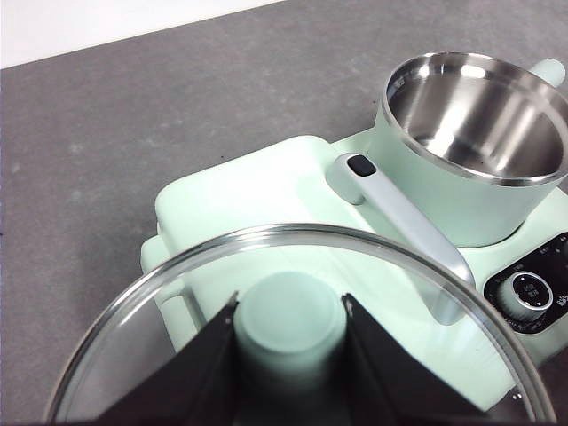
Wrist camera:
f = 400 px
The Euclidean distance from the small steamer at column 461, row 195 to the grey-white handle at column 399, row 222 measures 5.9 centimetres.
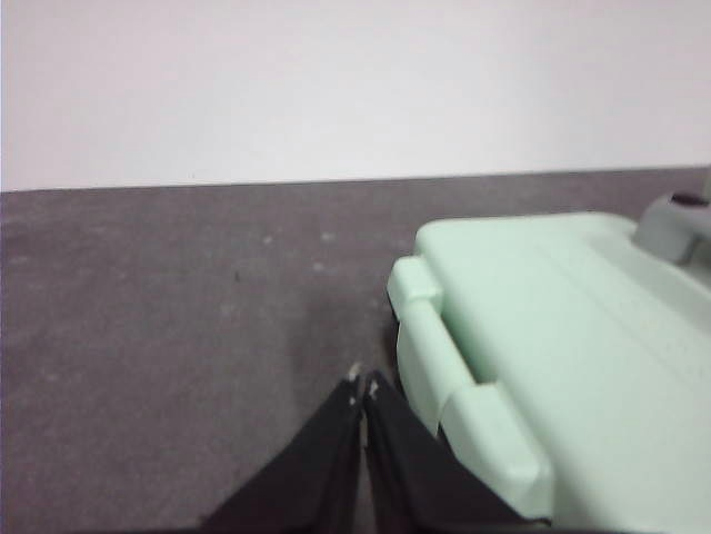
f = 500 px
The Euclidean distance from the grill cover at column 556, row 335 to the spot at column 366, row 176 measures 52.5 centimetres.
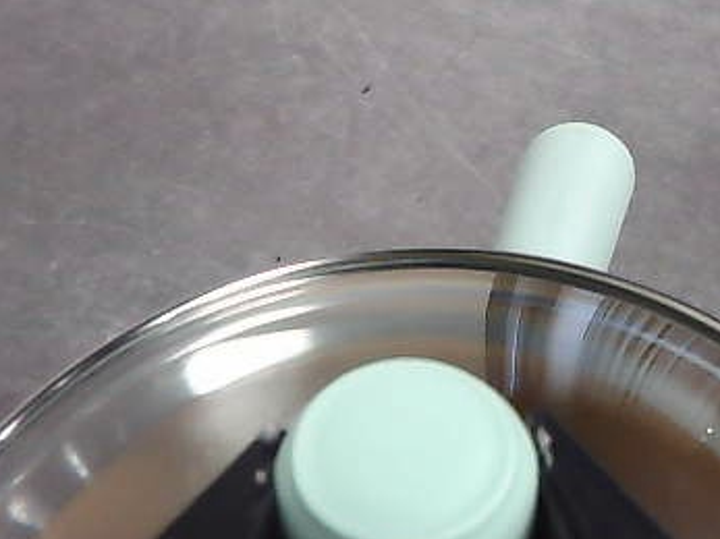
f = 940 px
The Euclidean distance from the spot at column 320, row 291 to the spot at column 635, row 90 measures 32.3 centimetres.
